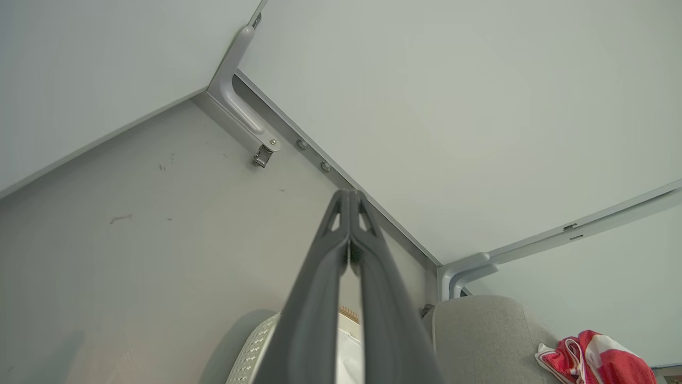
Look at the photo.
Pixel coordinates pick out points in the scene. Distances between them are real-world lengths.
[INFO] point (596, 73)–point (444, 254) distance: 59.8 cm
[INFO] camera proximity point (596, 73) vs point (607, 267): point (596, 73)
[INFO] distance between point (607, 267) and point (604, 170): 36.2 cm
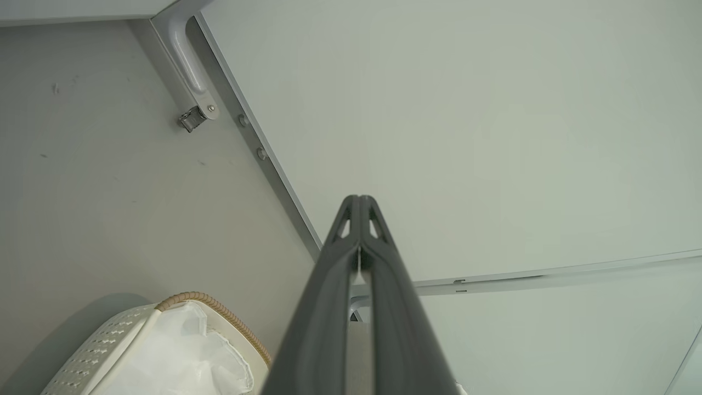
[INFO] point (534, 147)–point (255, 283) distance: 68.4 cm
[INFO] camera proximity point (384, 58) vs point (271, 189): point (384, 58)
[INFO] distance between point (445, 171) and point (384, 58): 28.2 cm
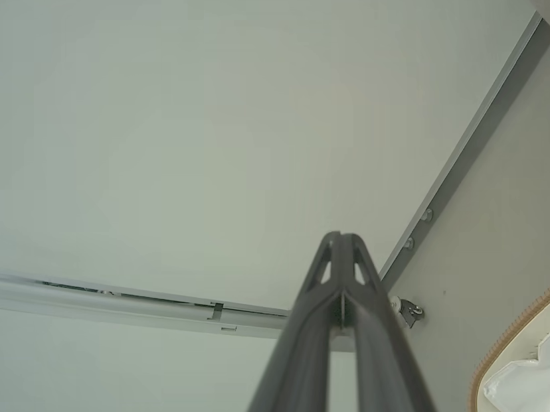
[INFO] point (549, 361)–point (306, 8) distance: 59.0 cm
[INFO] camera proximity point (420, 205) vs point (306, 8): point (306, 8)
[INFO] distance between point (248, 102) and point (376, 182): 29.9 cm
